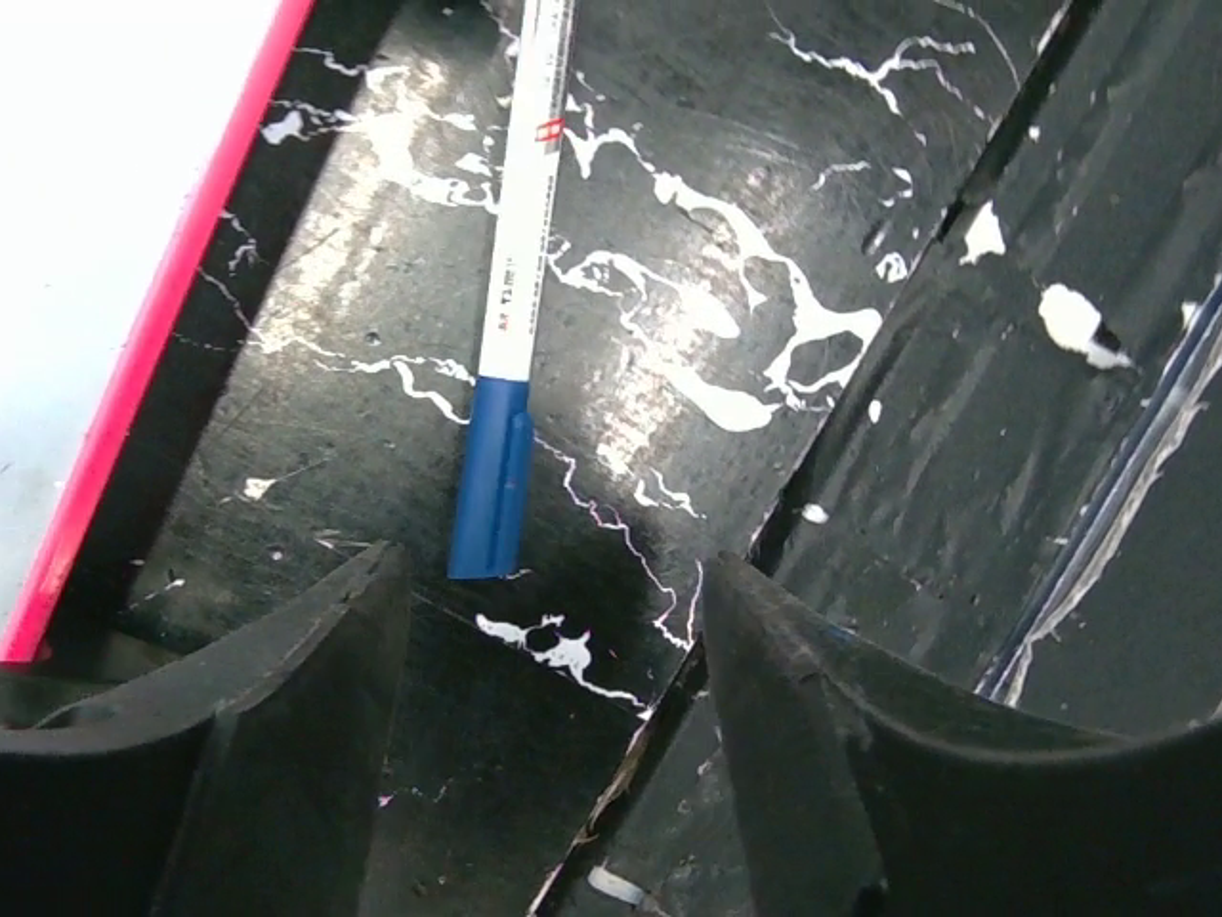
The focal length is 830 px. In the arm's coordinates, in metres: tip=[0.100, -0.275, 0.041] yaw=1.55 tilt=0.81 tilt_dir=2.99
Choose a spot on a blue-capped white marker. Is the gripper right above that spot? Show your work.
Blue-capped white marker: pixel (493, 488)
Where the gripper would land: (537, 541)
Offset right in the image: about -0.009 m
Offset up in the image: about 0.012 m
Image right, in the arm's axes = (cos(yaw), sin(yaw)) = (cos(1.55), sin(1.55)) = (0.021, 1.000)
Image up, in the arm's axes = (-sin(yaw), cos(yaw)) = (-1.000, 0.021)
Move = offset right * image right + offset up * image up = -0.009 * (0.021, 1.000) + 0.012 * (-1.000, 0.021) = (-0.012, -0.009) m
New position = tip + move = (0.100, -0.275) + (-0.012, -0.009) = (0.088, -0.284) m
Distance to move = sqrt((-0.012)^2 + (-0.009)^2) = 0.015 m
Lined up (within 0.02 m)? 0.015 < 0.02, so yes
